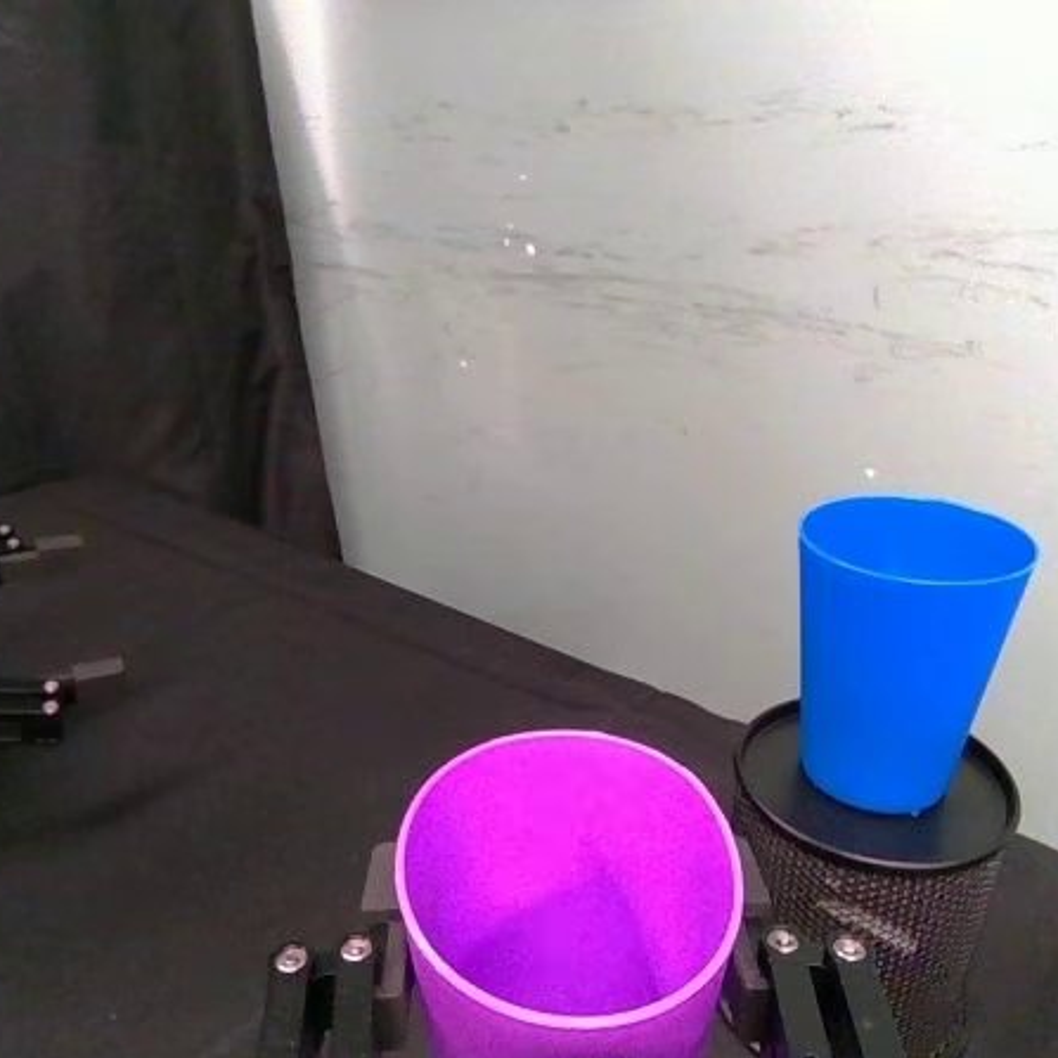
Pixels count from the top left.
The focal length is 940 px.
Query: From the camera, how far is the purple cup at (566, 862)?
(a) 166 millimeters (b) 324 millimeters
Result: (a) 166 millimeters
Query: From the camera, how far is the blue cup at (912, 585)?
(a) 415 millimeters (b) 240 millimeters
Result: (b) 240 millimeters
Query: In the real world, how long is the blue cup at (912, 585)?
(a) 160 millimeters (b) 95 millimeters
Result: (b) 95 millimeters
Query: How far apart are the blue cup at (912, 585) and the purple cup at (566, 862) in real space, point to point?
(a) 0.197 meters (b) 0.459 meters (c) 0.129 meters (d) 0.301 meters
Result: (c) 0.129 meters
